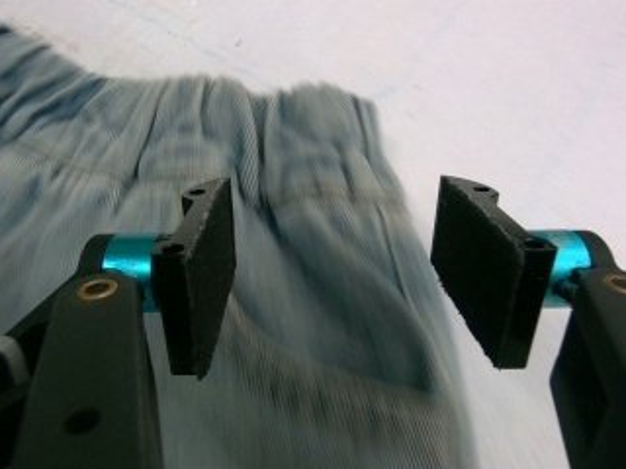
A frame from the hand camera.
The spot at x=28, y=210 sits 6 inches from the camera.
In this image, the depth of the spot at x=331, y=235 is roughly 6 inches.
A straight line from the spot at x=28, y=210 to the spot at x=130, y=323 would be 4 inches long.
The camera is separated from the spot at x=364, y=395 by 5 inches.
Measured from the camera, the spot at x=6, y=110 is 7 inches away.
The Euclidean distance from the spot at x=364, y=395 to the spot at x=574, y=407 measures 2 inches.
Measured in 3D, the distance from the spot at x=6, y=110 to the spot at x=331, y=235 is 6 inches.
